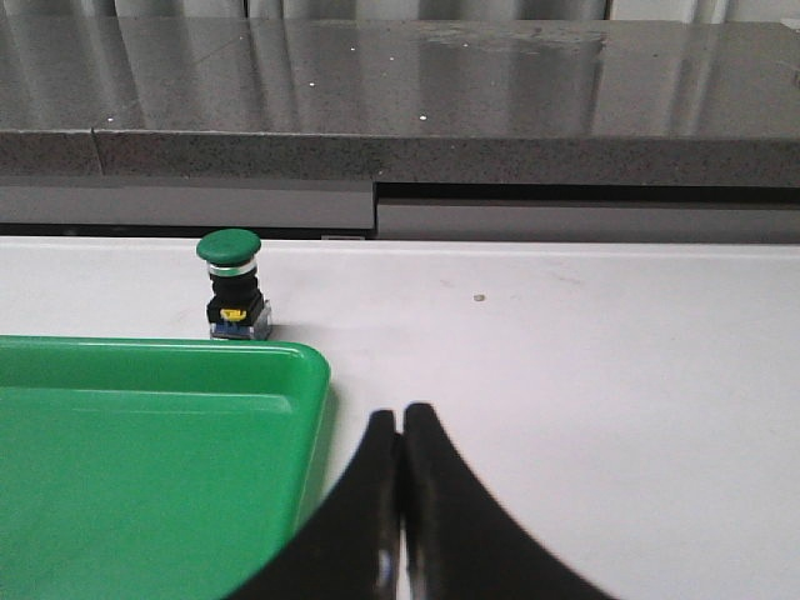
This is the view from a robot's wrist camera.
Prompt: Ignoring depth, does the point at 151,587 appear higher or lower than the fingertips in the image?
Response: lower

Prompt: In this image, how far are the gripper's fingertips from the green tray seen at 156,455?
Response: 256 millimeters

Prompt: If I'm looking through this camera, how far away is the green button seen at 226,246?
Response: 371 millimeters

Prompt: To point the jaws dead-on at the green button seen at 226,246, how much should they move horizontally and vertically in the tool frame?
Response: left: 107 millimeters, down: 38 millimeters

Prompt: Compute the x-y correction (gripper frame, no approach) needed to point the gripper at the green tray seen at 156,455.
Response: left: 131 millimeters, down: 129 millimeters

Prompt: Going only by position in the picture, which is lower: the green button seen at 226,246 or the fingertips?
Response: the fingertips

